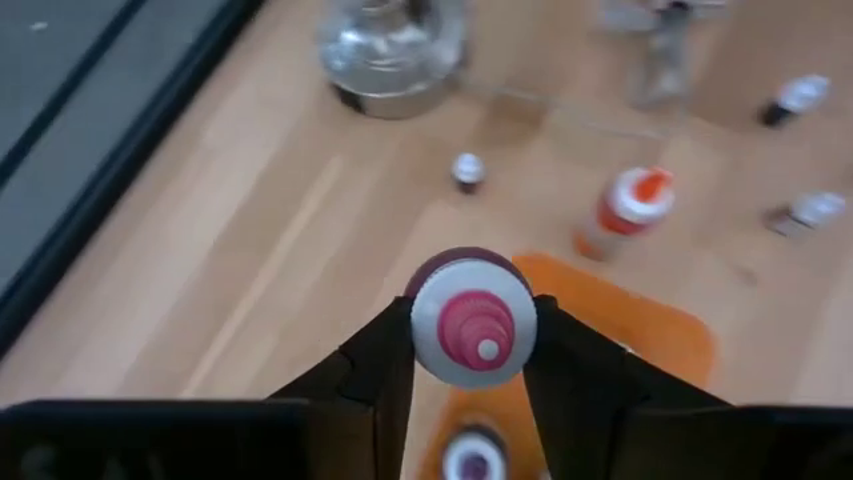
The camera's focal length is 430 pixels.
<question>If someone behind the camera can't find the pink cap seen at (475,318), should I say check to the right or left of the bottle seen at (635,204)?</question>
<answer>left</answer>
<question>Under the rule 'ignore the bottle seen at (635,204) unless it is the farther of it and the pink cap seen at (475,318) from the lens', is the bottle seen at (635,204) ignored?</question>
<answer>no</answer>
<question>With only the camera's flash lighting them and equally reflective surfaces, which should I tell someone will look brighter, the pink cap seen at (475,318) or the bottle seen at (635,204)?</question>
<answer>the pink cap</answer>
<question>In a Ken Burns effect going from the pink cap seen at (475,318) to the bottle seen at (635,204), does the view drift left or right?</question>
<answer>right</answer>
